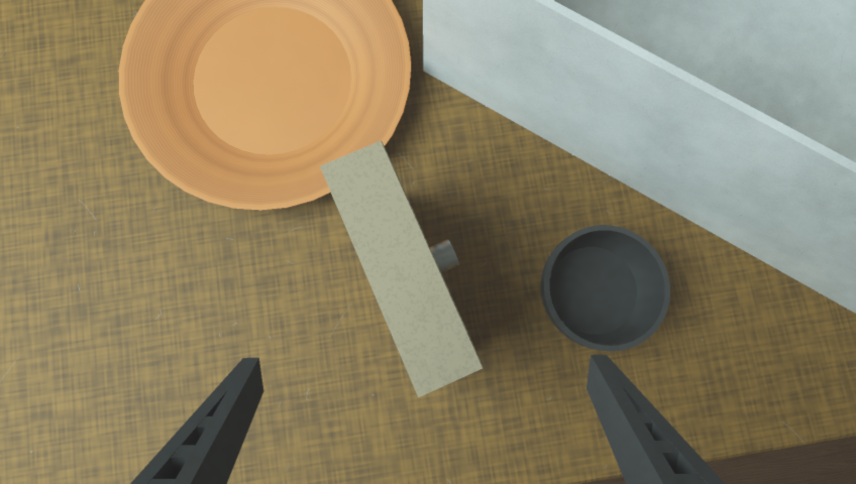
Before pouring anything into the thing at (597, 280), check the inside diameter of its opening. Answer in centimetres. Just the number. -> 6.2
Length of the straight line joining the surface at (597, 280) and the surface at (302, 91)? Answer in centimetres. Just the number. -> 21.0
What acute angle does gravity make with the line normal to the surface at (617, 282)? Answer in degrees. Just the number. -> 0
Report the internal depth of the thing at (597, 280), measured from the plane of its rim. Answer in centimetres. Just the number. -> 2.4
